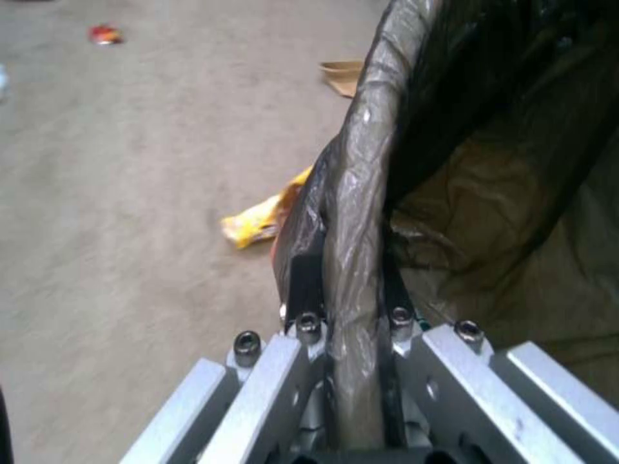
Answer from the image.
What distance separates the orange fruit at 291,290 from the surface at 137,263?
not found
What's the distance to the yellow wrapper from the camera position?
approx. 47.3 centimeters
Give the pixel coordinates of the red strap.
not in this picture
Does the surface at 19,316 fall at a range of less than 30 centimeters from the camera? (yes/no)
no
